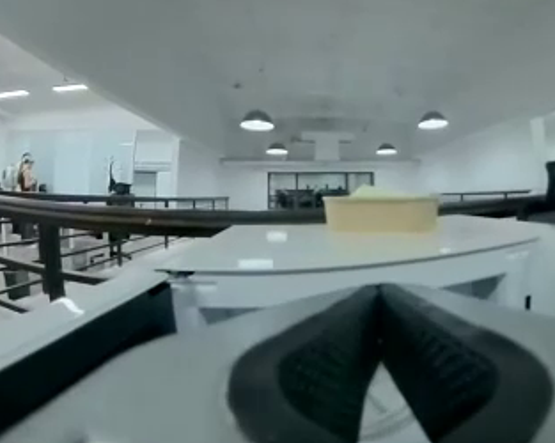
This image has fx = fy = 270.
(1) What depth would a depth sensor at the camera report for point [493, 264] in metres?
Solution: 0.23
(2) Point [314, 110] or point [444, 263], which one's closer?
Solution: point [444, 263]
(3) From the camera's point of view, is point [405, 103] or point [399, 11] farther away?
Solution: point [405, 103]
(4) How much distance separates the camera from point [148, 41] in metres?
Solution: 3.58
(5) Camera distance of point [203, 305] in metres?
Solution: 0.25
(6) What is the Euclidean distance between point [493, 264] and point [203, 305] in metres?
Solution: 0.29
